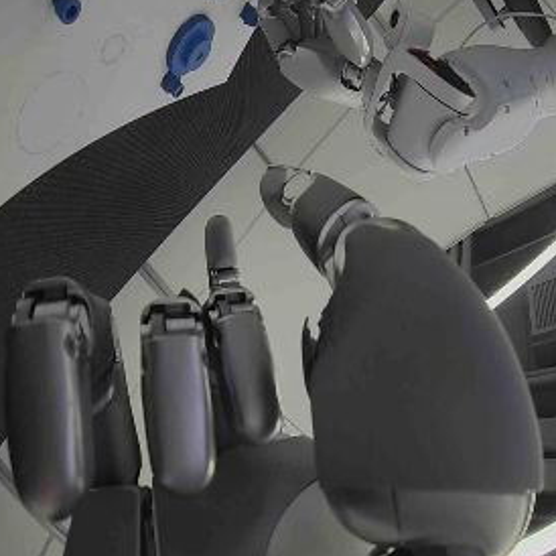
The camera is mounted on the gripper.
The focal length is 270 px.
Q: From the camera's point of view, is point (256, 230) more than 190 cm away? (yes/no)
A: no
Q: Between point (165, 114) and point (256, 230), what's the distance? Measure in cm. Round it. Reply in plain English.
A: I get 78 cm.
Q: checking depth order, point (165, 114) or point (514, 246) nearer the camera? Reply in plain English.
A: point (165, 114)
